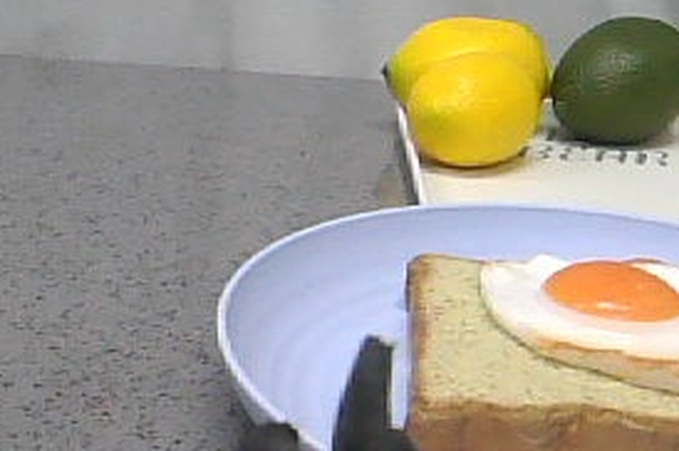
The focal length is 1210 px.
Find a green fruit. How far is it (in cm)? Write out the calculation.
Position in the image: (628, 75)
Endpoints: (571, 133), (675, 29)
Span in pixels = √((675 - 571)² + (133 - 29)²) = 147 px
True span ≈ 7.7 cm
Depth = focal length × true span / span in pixels = 1210 × 7.7 / 147 = 63.4 cm
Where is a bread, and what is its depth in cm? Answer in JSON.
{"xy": [496, 405], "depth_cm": 31.2}
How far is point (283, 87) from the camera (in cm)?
75.1
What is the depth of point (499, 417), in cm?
31.1
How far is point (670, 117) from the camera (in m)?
0.647
